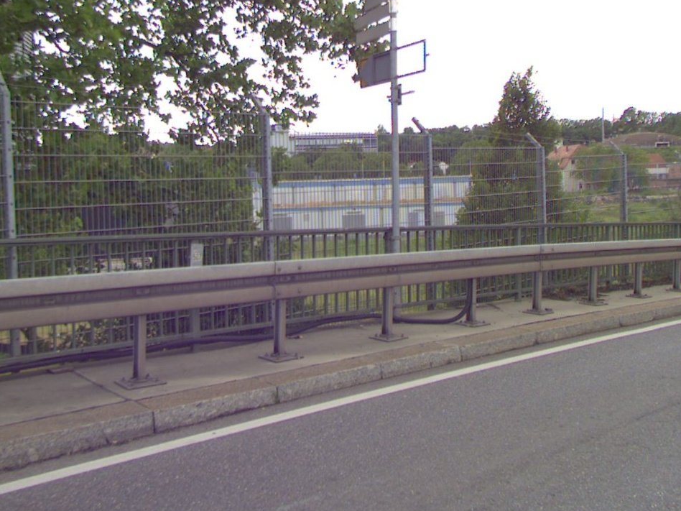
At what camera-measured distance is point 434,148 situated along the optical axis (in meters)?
8.82

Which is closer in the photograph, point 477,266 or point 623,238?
point 477,266

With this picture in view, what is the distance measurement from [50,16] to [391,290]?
453 cm

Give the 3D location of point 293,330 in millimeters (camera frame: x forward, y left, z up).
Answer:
(29117, 1927, -2920)

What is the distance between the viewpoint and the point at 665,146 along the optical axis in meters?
13.5

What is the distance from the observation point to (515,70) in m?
14.1

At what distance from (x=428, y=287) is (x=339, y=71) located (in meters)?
4.15

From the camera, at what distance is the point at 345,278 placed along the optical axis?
21.0 feet

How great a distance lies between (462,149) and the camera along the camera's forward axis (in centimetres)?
913

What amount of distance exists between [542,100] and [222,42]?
280 inches

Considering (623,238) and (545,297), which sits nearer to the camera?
(545,297)

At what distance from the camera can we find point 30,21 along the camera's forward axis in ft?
23.7

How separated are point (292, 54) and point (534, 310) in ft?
20.1

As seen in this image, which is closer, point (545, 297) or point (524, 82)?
point (545, 297)

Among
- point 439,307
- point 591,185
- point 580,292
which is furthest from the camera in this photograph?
point 591,185

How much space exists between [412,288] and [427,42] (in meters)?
2.70

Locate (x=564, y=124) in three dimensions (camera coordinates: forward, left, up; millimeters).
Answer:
(14215, -4428, 2496)

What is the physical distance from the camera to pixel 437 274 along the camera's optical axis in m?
7.31

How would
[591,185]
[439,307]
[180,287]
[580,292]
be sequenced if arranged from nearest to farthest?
[180,287] → [439,307] → [580,292] → [591,185]

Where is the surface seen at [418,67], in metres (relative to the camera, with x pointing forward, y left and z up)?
(7.30, -0.80, 1.87)

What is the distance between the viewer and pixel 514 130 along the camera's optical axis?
1436 cm

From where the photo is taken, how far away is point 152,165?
9.17 meters

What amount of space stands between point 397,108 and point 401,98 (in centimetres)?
13
